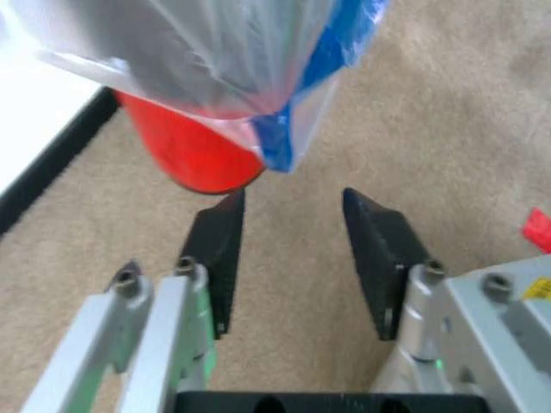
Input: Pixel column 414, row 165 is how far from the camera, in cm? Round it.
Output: 49 centimetres
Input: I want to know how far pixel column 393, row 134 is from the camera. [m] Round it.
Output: 0.51 metres
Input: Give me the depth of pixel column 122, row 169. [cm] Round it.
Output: 53 centimetres
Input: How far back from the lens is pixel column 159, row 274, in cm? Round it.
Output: 47 centimetres
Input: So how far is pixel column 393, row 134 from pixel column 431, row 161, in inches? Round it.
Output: 3 inches
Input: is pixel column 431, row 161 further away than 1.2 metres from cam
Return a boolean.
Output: False
